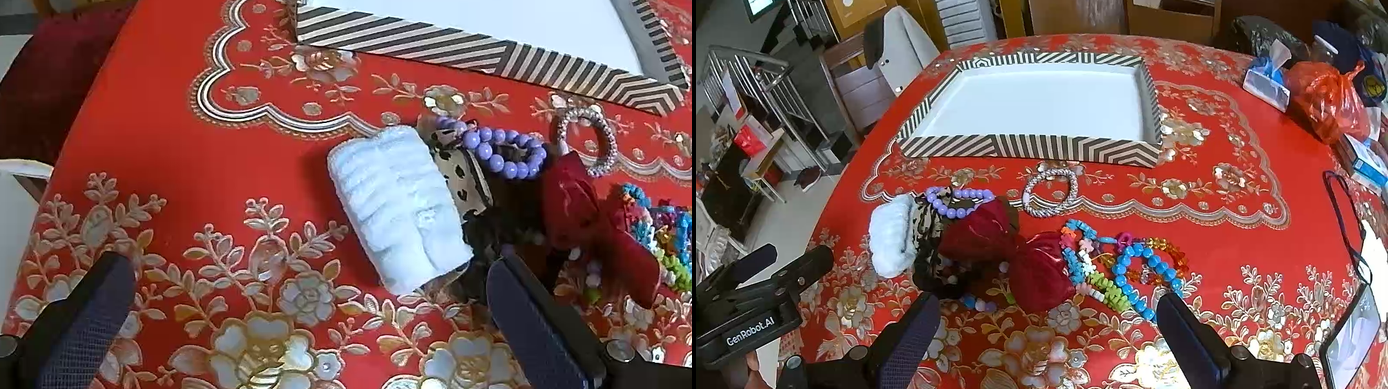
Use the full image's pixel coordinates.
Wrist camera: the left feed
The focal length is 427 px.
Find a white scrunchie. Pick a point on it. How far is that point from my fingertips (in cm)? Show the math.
Where the fingertips would meet: at (309, 255), depth ≈ 13.1 cm
White scrunchie: at (403, 208), depth ≈ 18.5 cm
Forward = object depth - fingertip depth = 18.5 - 13.1 = 5.4 cm
Right of the fingertips ≈ 4.1 cm
Down from the fingertips ≈ -0.7 cm
Straight-line distance = sqrt(forward^2 + right^2 + down^2) = sqrt(5.4^2 + 4.1^2 + (-0.7)^2) = 6.8 cm
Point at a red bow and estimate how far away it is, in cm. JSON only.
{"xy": [592, 218], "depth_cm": 18.8}
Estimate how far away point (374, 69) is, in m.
0.290
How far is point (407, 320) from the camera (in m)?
0.195
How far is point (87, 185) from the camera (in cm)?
23.5
